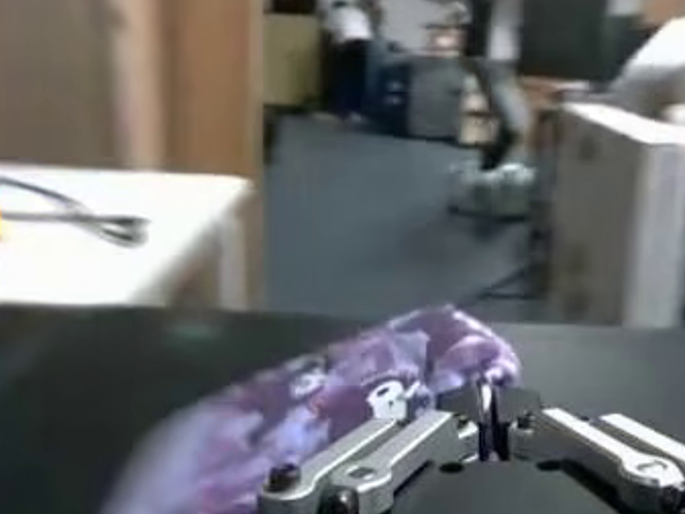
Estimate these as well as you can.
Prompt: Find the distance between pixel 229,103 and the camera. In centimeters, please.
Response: Approx. 212.6 centimeters

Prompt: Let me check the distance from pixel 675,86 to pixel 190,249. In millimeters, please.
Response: Approx. 2132 millimeters

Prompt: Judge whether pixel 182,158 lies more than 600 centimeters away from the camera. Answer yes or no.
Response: No

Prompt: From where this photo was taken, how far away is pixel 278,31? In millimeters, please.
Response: Approx. 7783 millimeters

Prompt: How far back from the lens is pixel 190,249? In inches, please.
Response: Approx. 36.7 inches

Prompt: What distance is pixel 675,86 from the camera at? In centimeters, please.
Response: Approx. 235.2 centimeters

